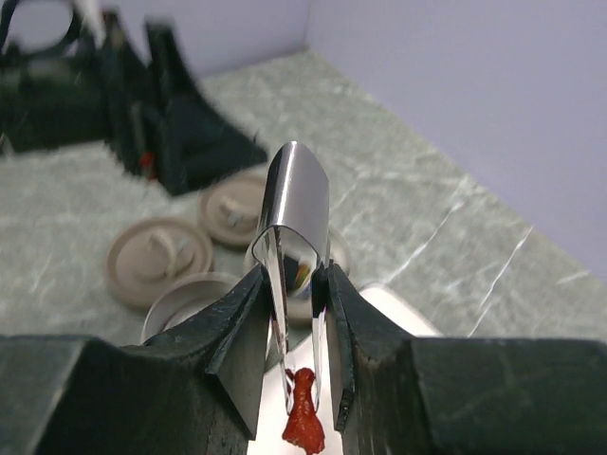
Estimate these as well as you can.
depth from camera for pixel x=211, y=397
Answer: About 6.5 cm.
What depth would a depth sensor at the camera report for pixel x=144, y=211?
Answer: About 46.4 cm.
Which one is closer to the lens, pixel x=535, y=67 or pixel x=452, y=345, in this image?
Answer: Pixel x=452, y=345.
